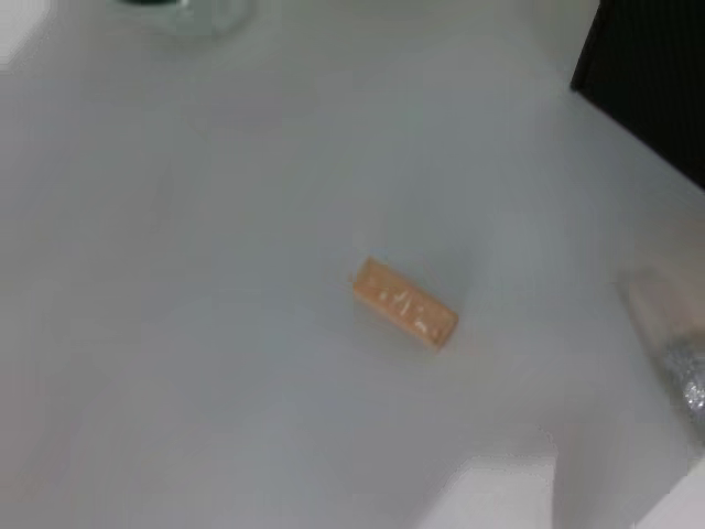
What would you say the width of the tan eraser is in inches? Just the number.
0.5

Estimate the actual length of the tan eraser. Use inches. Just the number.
1.3

